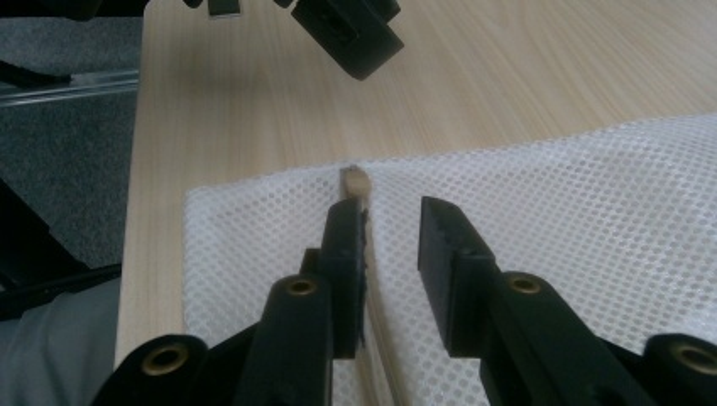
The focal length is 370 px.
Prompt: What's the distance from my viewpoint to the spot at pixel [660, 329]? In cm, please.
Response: 13.8 centimetres

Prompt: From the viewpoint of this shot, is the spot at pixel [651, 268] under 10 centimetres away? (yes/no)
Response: no

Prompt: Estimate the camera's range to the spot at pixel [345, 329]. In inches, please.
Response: 2.9 inches

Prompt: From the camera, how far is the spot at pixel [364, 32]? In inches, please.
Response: 5.2 inches

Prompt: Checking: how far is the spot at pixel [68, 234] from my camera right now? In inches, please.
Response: 31.6 inches

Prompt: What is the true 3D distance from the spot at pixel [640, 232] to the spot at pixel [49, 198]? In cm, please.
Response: 107.7 centimetres

